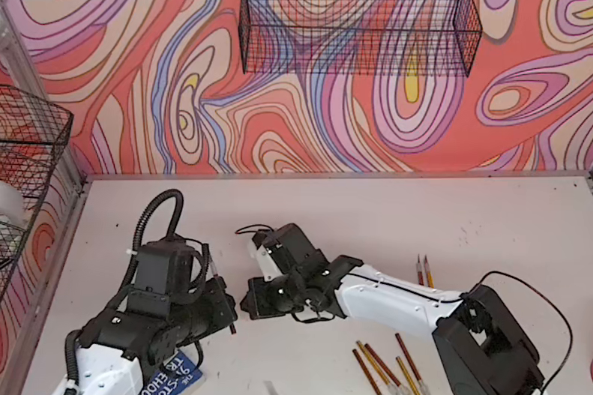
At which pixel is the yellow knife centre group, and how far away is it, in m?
(358, 344), 0.962 m
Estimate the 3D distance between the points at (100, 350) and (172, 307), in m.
0.13
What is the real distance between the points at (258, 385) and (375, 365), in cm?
20.2
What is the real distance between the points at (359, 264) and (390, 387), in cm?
27.6
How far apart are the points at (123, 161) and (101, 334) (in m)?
0.75
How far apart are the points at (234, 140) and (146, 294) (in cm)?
63.7
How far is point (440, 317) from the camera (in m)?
0.61
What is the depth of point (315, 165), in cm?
125.3
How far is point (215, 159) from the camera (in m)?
1.23
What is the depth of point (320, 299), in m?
0.76
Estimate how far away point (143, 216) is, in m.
0.62
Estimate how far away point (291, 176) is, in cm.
125.4
